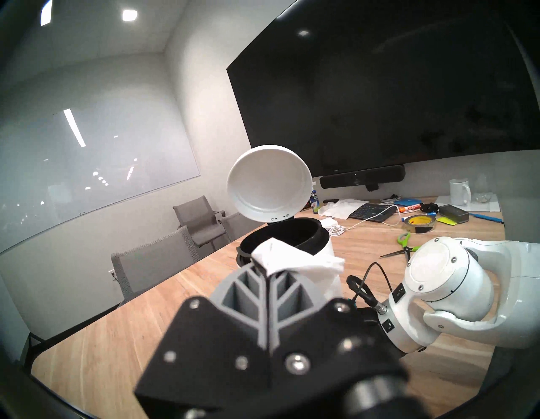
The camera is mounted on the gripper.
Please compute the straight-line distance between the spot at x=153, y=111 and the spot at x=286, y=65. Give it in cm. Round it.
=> roughly 213 cm
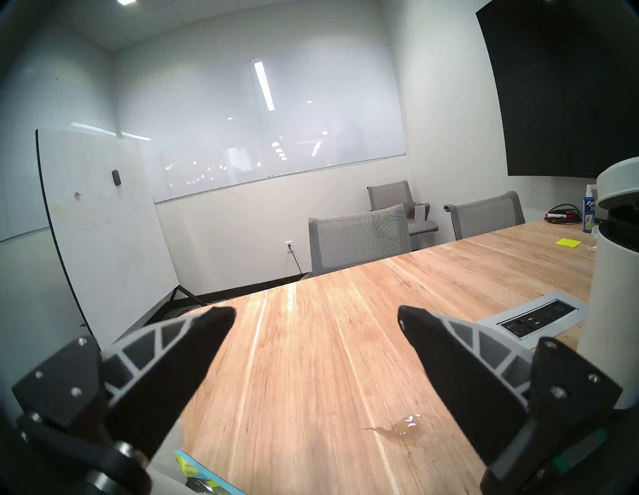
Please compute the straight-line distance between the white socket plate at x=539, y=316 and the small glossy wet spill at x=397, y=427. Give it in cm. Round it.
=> roughly 38 cm
